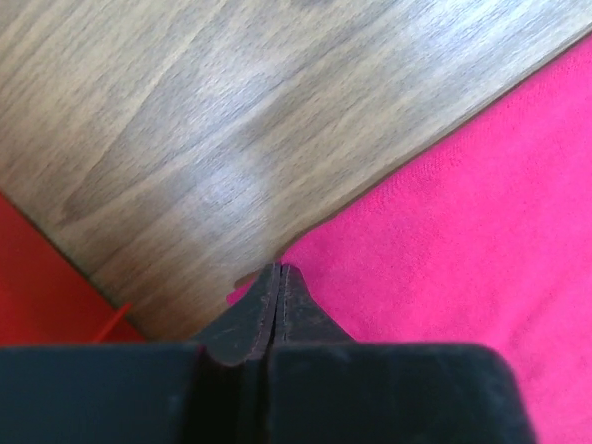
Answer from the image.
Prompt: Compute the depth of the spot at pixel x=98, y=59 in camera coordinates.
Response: 13.6 centimeters

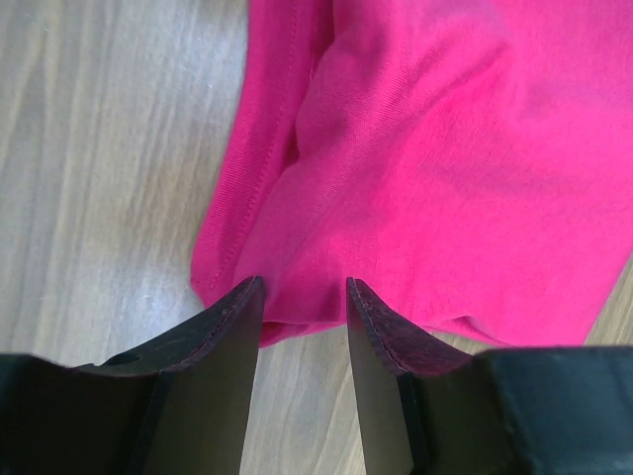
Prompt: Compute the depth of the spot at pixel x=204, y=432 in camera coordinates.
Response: 7.3 centimeters

